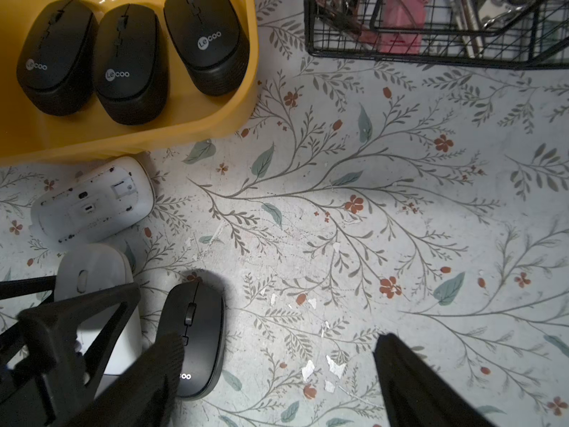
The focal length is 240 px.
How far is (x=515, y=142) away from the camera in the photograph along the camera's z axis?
209 mm

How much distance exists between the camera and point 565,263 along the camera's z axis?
209 millimetres

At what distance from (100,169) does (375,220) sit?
24.9cm

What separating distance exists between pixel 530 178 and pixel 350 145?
0.15m

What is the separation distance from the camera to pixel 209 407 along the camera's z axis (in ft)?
0.76

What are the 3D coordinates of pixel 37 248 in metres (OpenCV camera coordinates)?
(-0.253, 0.033, 0.241)

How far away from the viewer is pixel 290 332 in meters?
0.23

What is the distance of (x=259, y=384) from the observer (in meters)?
0.23

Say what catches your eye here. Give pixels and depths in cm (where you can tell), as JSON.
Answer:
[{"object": "mustard-yellow storage box", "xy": [171, 141]}, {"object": "black mouse", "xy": [192, 337], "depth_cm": 20.4}]

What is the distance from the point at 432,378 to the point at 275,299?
0.17m

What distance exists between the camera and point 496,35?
0.20 meters

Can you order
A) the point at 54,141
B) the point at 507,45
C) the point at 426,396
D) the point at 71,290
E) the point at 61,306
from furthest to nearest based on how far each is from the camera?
the point at 54,141 > the point at 507,45 > the point at 71,290 > the point at 61,306 > the point at 426,396

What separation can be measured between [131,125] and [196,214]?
103 millimetres

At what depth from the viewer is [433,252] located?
0.709 ft

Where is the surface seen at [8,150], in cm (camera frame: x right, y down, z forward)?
(-24.1, -5.1, 20.3)

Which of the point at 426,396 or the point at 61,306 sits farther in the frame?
the point at 61,306

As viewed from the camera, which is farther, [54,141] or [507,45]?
[54,141]

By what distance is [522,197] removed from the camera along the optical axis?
21.0cm
